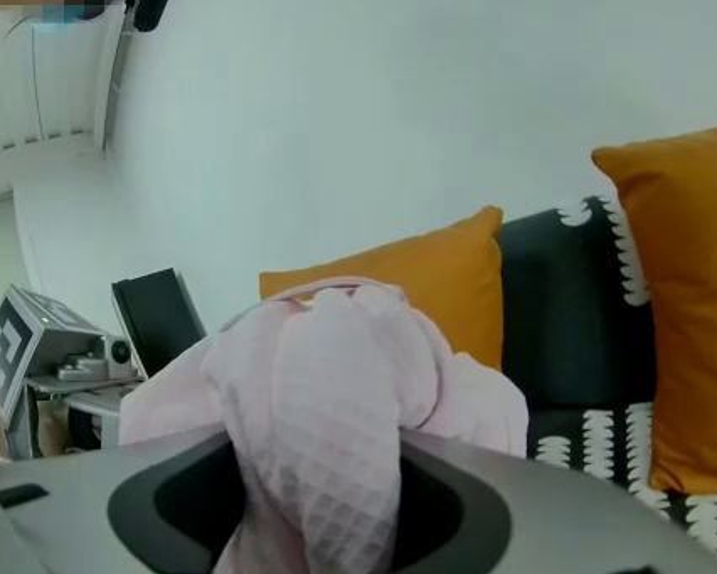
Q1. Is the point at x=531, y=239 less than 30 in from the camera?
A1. yes

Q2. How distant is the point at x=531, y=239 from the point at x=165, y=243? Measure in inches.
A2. about 69.3 in

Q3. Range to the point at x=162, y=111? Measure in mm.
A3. about 945 mm

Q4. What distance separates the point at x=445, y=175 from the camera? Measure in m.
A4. about 0.472 m

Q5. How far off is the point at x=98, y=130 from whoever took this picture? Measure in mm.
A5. about 1374 mm

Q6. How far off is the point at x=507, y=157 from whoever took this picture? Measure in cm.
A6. about 39.8 cm

